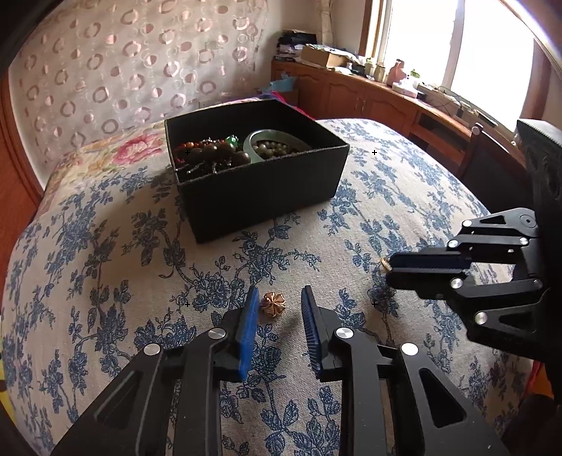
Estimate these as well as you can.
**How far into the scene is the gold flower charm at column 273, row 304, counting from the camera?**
I'd say 12.3 centimeters.

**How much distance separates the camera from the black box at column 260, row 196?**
It's roughly 14.6 centimeters from the lens.

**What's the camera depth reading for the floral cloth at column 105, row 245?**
The camera is 14.3 centimeters from the floral cloth at column 105, row 245.

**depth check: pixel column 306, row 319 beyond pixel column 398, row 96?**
nope

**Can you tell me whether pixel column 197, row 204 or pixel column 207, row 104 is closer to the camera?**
Pixel column 197, row 204 is the nearer one.

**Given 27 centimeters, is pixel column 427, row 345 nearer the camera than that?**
yep

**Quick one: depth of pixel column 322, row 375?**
About 6.6 centimeters from the camera.

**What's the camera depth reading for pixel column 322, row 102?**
It's about 143.8 centimeters away.

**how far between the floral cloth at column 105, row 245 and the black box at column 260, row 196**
Approximately 14.3 centimeters.

